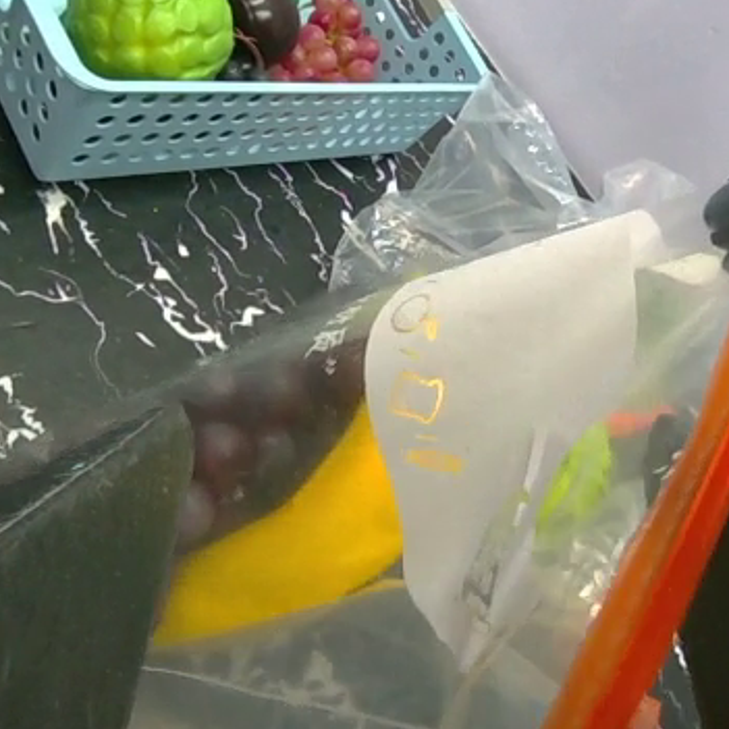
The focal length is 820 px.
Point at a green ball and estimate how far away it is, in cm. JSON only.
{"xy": [148, 15], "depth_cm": 34.0}
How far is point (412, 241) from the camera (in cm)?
46.4
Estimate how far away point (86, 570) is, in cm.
10.5
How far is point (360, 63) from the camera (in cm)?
52.0
